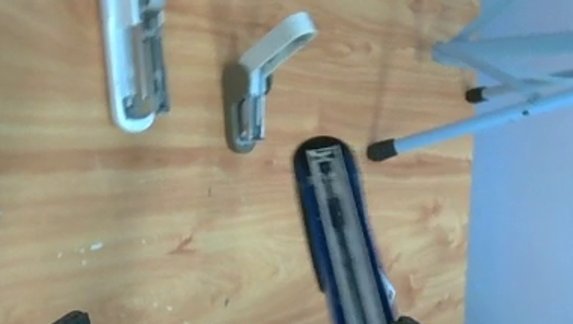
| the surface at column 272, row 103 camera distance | 53 centimetres |
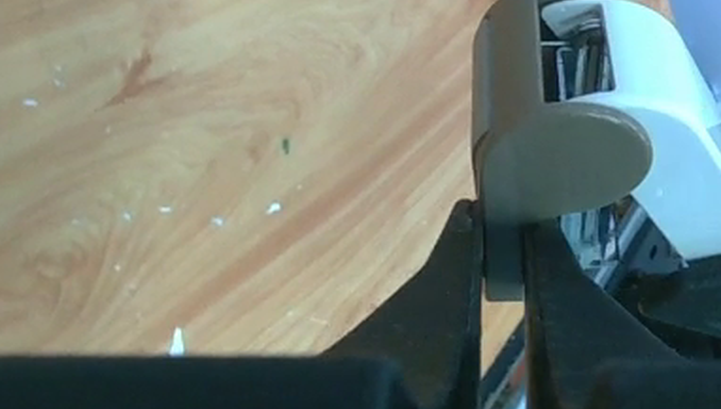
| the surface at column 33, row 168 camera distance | 26 centimetres |
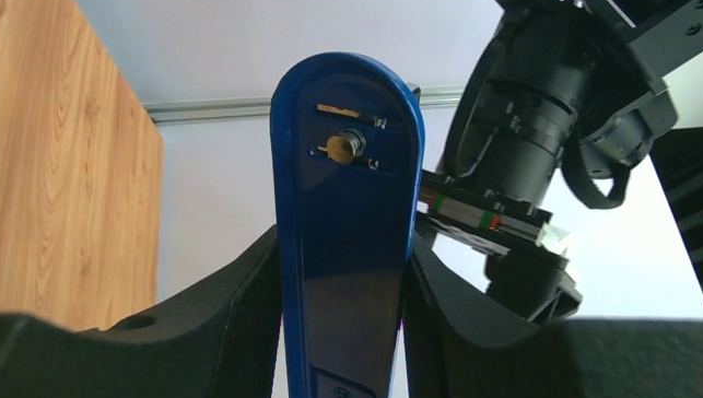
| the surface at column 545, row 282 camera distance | 18 centimetres |
